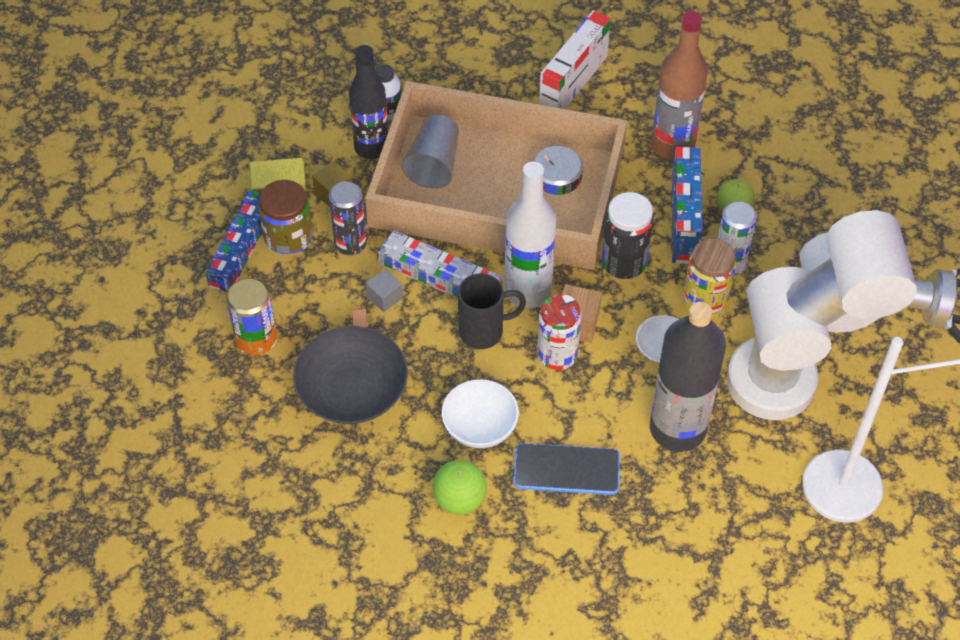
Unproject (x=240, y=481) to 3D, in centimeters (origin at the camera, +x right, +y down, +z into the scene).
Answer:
(-35.6, 24.0, 248.0)

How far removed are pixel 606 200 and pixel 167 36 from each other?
87.9 cm

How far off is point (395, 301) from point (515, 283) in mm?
197

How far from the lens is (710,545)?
242.3 cm

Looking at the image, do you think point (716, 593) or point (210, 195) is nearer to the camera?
point (716, 593)

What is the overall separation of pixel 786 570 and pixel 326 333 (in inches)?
30.70

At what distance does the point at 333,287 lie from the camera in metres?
2.678

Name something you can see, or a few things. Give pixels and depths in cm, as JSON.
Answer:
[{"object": "bowl", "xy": [480, 413], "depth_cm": 254.2}, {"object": "block", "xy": [384, 290], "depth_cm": 262.4}]

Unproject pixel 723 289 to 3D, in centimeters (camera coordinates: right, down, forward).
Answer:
(37.6, -4.7, 257.4)

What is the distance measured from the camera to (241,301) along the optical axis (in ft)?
8.247

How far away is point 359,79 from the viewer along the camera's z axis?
268.8cm

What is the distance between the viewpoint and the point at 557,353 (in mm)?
2545

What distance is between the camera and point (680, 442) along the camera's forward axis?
2.487 metres

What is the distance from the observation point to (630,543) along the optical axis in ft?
7.953

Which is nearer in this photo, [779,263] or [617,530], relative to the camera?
[617,530]

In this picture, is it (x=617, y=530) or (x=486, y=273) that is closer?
(x=617, y=530)

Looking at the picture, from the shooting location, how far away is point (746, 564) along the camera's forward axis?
7.893ft

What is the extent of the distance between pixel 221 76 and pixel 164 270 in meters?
0.424
